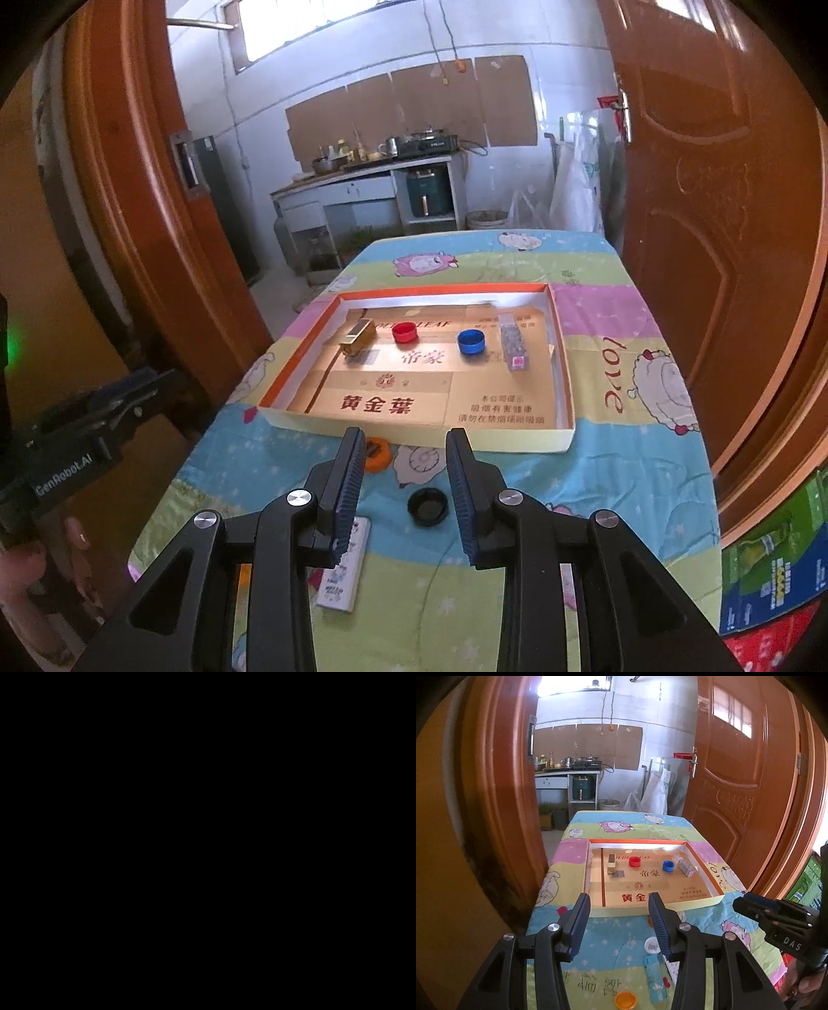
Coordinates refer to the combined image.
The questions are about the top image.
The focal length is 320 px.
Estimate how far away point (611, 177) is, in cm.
122.5
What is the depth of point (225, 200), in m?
2.236
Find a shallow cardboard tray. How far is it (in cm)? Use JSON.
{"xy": [561, 372], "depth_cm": 27.7}
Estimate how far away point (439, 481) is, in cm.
24.0
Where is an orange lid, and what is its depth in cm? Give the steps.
Pixel: (377, 453)
Endpoints: (377, 473), (381, 437)
Span in pixels = √((381 − 377)² + (473 − 437)²) = 36 px
Real span ≈ 3.0 cm
Depth = focal length × real span ÷ span in pixels = 320 × 3.0 ÷ 36 = 26.7 cm
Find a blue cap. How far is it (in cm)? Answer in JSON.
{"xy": [471, 342], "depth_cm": 35.5}
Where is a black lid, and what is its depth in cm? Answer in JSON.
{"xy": [427, 506], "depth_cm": 22.0}
